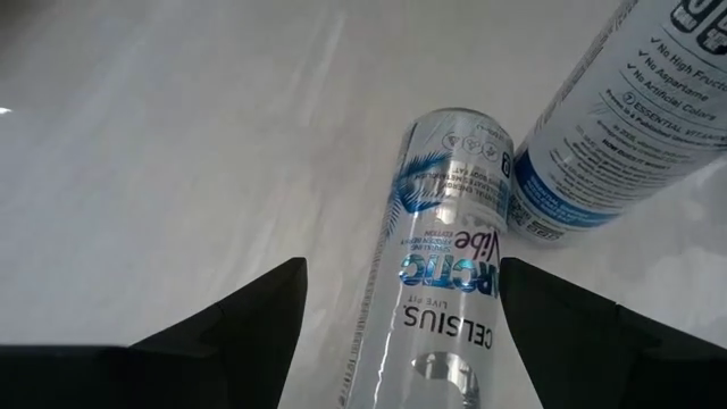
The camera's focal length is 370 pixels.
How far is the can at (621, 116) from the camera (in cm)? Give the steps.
Real size ≈ 5.0 cm
Edges: (569, 79), (696, 170)
Size in pixels = sqrt((696 - 569)^2 + (170 - 79)^2) = 156 px
Distance = focal length * real size / size in pixels = 370 * 5.0 / 156 = 11.9 cm
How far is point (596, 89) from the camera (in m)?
0.119
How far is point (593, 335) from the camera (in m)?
0.067
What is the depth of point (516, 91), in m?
0.246
